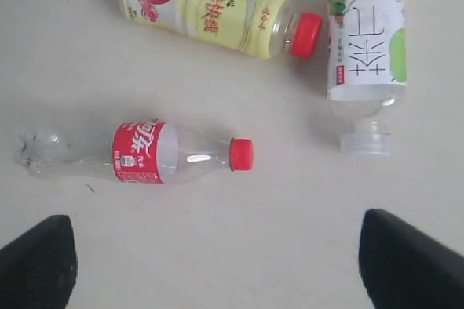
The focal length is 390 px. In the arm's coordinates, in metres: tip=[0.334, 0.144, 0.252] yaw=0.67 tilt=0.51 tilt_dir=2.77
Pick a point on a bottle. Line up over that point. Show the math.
Bottle: at (255, 23)
Where the gripper would land: (283, 188)
Gap right in the image ≈ -0.021 m
Gap up in the image ≈ 0.149 m
Image right, in the arm's axes = (cos(yaw), sin(yaw)) = (cos(0.67), sin(0.67)) = (0.784, 0.621)
Image up, in the arm's axes = (-sin(yaw), cos(yaw)) = (-0.621, 0.784)
Move = gap right * image right + gap up * image up = -0.021 * (0.784, 0.621) + 0.149 * (-0.621, 0.784) = (-0.109, 0.104) m
New position = tip + move = (0.334, 0.144) + (-0.109, 0.104) = (0.225, 0.248) m
Length of the move = sqrt((-0.109)^2 + 0.104^2) = 0.151 m
Lined up before the move (within 0.02 m)? 0.151 >= 0.02, so no
